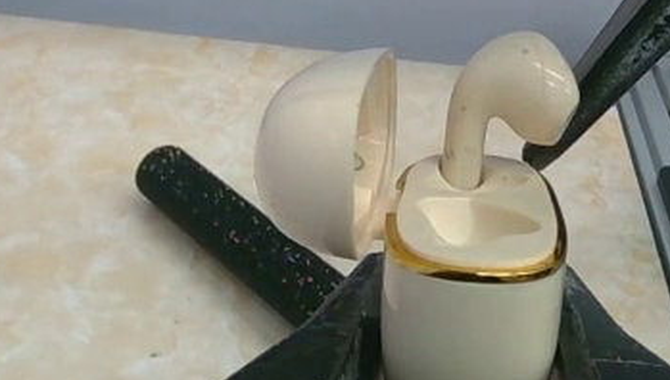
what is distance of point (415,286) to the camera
95 millimeters, roughly.
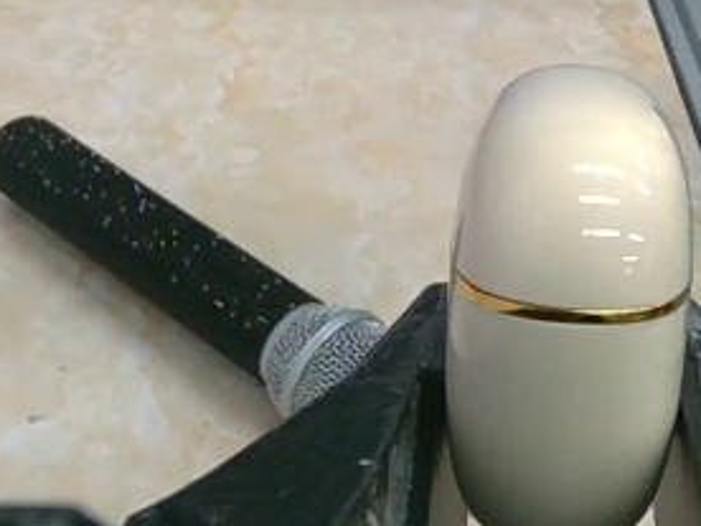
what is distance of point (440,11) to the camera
683 millimeters, roughly.
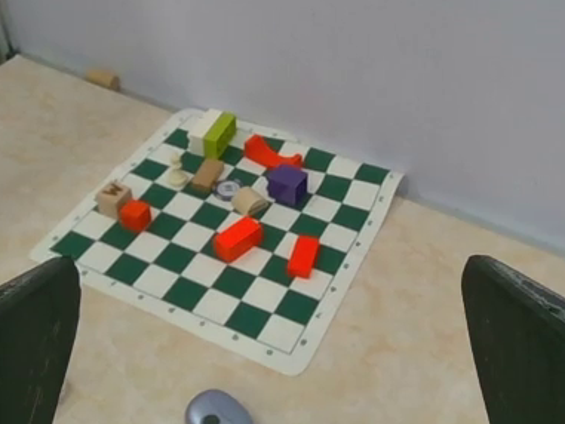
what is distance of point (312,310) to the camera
669 millimeters, roughly.
